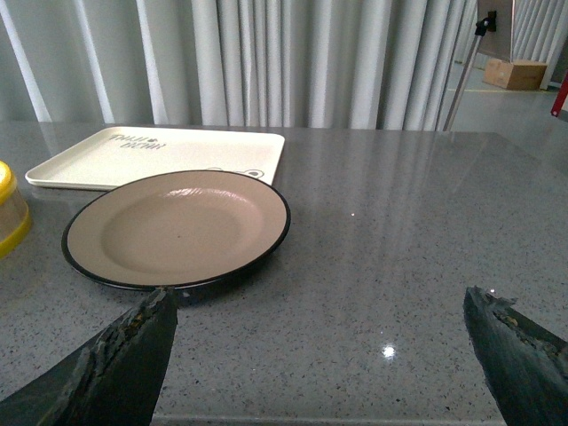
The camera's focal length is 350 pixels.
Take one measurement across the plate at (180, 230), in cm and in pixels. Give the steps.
Real span ≈ 21.6 cm
Opposite edges: (62, 247), (289, 214)
Apparent span = √((289 − 62)² + (247 − 214)²) = 229 px
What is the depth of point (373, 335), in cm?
29.4
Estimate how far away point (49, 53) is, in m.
0.755
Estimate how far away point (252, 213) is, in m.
0.410
